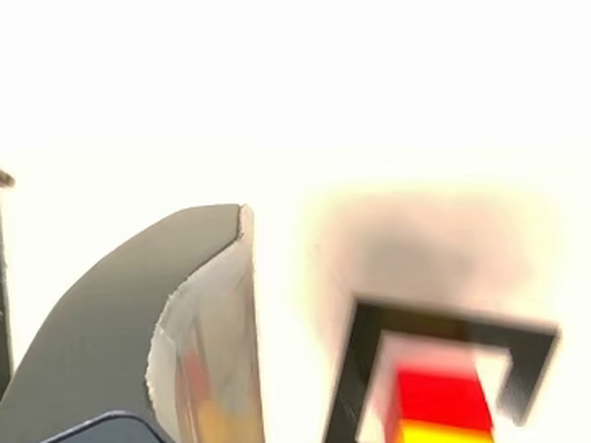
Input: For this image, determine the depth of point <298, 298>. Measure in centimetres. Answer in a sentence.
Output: Point <298, 298> has a depth from the camera of 30.3 cm.
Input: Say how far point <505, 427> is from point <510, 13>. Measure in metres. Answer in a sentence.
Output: Taking depth into account, point <505, 427> and point <510, 13> are 0.199 m apart.
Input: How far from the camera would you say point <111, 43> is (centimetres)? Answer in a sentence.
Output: In this image, the depth of point <111, 43> is roughly 26.3 cm.
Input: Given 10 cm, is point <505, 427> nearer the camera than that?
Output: no
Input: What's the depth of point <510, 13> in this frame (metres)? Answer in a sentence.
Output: The range from the camera to point <510, 13> is 0.253 m.
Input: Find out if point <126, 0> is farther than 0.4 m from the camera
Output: no
